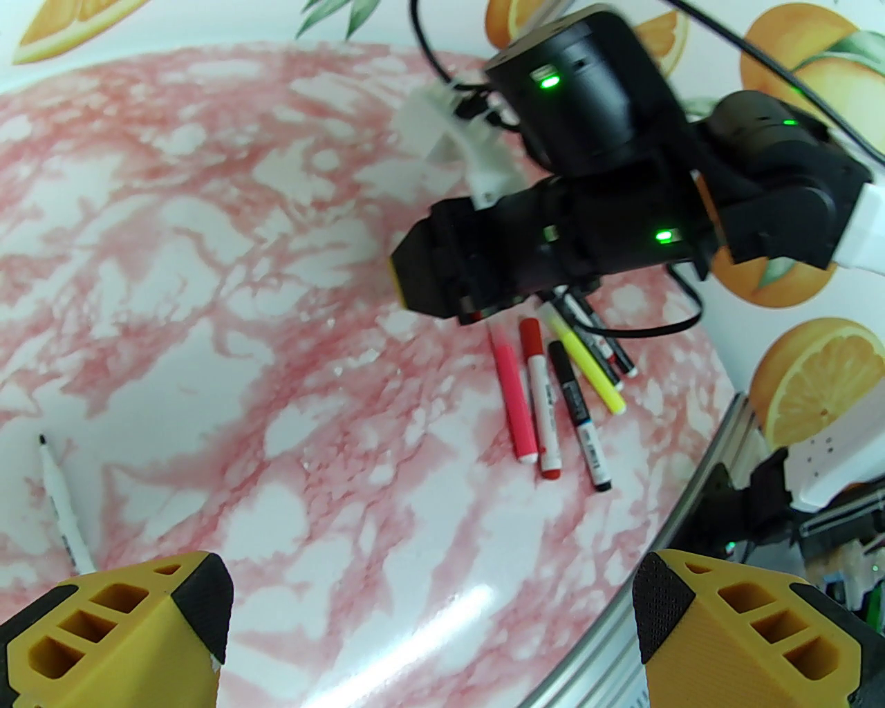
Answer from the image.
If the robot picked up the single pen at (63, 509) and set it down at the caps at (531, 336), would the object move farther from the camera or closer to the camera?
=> farther
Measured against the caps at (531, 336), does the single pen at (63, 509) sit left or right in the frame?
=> left
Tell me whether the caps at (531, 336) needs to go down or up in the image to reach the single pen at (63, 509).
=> down
